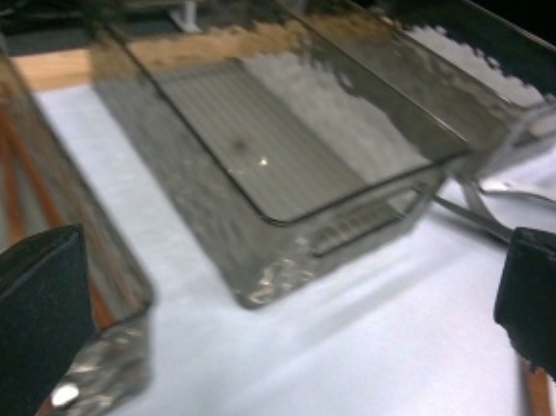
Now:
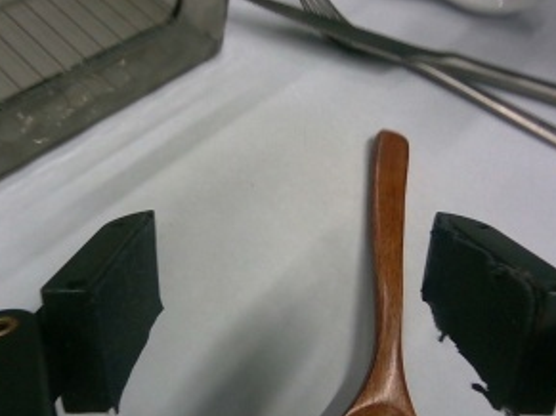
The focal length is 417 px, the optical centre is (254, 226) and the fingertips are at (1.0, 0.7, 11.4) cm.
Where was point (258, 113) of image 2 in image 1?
[440, 276]
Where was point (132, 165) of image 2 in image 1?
[363, 297]
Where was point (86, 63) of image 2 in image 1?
[362, 236]
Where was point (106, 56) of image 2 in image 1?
[370, 232]
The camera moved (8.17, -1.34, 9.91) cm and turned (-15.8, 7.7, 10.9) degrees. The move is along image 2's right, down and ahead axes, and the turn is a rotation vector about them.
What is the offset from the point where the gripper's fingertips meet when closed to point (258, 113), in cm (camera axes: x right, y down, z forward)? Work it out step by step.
In image 1: (440, 276)
Lens distortion: small
With the camera's turn undone = (440, 276) rotated by (15.8, -7.7, -10.9) degrees = (374, 131)
Shift in x = 374 − 258 = 116 px
Pixels from centre = 374 − 254 = 120 px
Depth = (focal length × move right − pixels from centre × move ahead) / shift = (417 × 8.17 − 120 × 9.91) / 116 = (3406.89 − 1189.2) / 116 = 2217.69 / 116 = 19.1 cm
Right of the camera = (x − centre x) × depth / focal length = (258 − 254) × 19.1 / 417 = 0.2 cm
Down from the camera = (y − centre y) × depth / focal length = (113 − 226) × 19.1 / 417 = -5.2 cm
Offset = (right, down, depth) − fingertips = (0.2, -5.2, 19.1) − (1.0, 0.7, 11.4) = (-0.8, -5.9, 7.7) cm
Between the fingers? no
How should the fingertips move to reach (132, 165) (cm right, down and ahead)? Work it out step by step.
In image 1: (363, 297)
Lens distortion: small
With the camera's turn undone = (363, 297) rotated by (15.8, -7.7, -10.9) degrees = (305, 165)
Shift in x = 305 − 132 = 173 px
Pixels from centre = 305 − 254 = 51 px
Depth = (focal length × move right − pixels from centre × move ahead) / shift = (417 × 8.17 − 51 × 9.91) / 173 = (3406.89 − 505.41) / 173 = 2901.48 / 173 = 16.8 cm
Right of the camera = (x − centre x) × depth / focal length = (132 − 254) × 16.8 / 417 = -4.9 cm
Down from the camera = (y − centre y) × depth / focal length = (165 − 226) × 16.8 / 417 = -2.5 cm
Offset = (right, down, depth) − fingertips = (-4.9, -2.5, 16.8) − (1.0, 0.7, 11.4) = (-5.9, -3.2, 5.4) cm
Between the fingers? no
